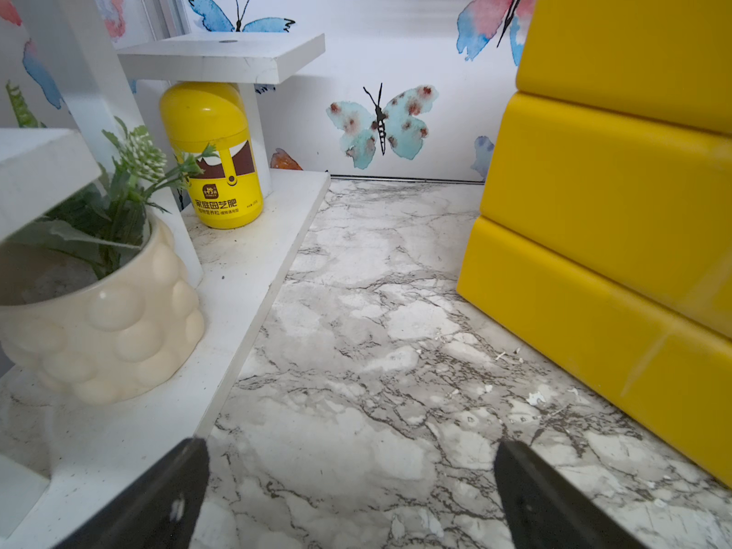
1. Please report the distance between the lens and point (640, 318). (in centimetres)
Roughly 17.1 centimetres
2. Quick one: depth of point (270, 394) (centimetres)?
Roughly 20.5 centimetres
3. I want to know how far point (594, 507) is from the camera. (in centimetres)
Roughly 7.1 centimetres
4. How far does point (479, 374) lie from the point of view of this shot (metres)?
Roughly 0.223 metres
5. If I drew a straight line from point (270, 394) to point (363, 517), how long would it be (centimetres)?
Roughly 9.0 centimetres
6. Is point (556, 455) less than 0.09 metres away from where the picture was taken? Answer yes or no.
No
